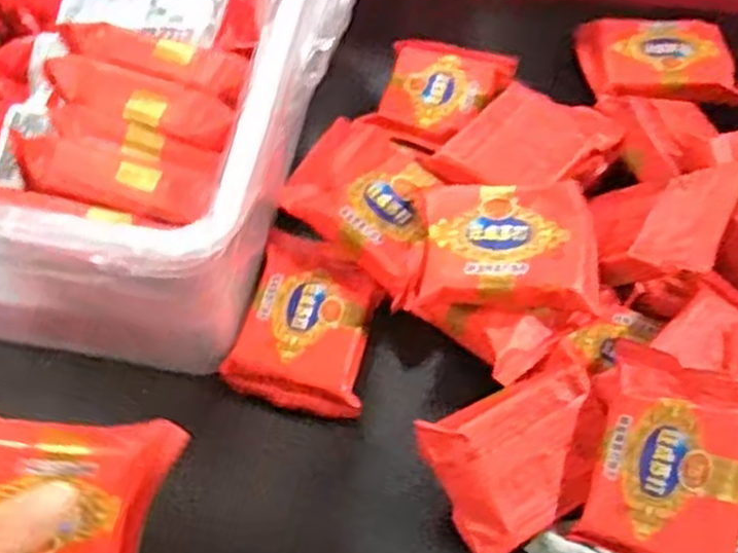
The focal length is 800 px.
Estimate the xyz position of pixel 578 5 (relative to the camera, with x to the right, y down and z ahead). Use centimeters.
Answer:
(14.4, -18.6, 57.8)

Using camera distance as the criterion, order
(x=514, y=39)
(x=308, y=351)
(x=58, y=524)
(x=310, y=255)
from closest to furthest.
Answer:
1. (x=58, y=524)
2. (x=308, y=351)
3. (x=310, y=255)
4. (x=514, y=39)

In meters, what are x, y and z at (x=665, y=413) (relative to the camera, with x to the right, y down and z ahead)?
(0.116, 0.054, 0.315)

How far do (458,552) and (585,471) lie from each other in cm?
6.8

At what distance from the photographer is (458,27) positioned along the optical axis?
1.958ft

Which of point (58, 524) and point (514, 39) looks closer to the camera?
point (58, 524)

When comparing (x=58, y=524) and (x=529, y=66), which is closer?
(x=58, y=524)

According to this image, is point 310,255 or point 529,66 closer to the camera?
point 310,255

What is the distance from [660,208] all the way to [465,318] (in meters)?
0.101

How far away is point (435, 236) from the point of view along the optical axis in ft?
1.203

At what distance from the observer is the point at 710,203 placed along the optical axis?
1.205 feet

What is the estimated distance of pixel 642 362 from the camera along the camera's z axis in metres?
0.334

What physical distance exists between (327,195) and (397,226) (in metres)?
0.040

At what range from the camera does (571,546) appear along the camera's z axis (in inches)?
12.67

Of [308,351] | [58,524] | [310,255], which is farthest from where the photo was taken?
[310,255]

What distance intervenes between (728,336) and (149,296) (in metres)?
0.247

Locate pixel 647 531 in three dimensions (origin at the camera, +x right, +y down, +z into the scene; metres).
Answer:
(0.108, 0.099, 0.307)

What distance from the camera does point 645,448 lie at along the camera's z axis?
31.6 centimetres

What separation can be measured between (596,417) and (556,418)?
0.018 m

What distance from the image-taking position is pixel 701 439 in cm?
30.5

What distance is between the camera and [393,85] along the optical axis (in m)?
0.468

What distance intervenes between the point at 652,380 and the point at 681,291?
7.6 centimetres

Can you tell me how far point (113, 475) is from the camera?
282 mm
